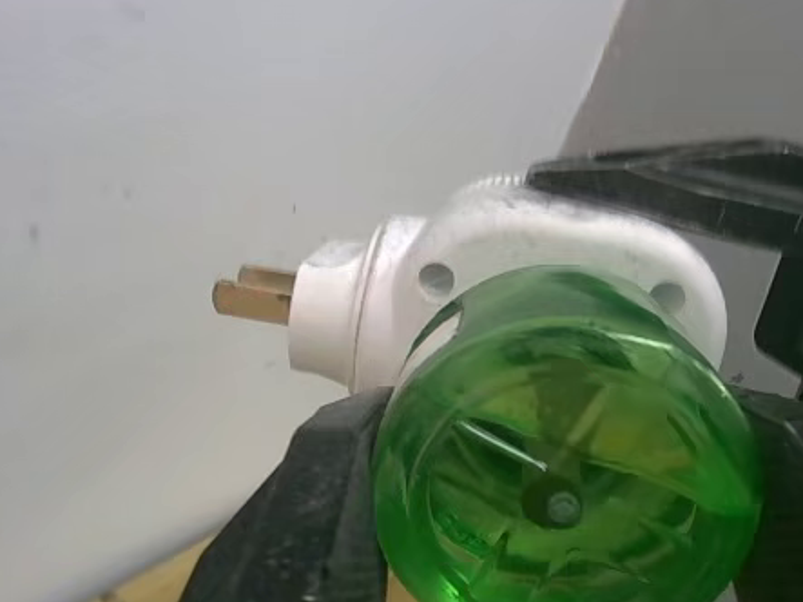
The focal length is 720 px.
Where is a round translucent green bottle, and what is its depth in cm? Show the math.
Location: (568, 463)
Endpoints: (409, 591), (701, 355)
Size in pixels = √((701 - 409)² + (591 - 355)²) = 375 px
Real size ≈ 4.2 cm
Depth = focal length × real size / size in pixels = 720 × 4.2 / 375 = 8.1 cm
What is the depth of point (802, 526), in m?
0.070
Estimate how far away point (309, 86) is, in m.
0.304
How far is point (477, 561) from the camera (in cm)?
8.4
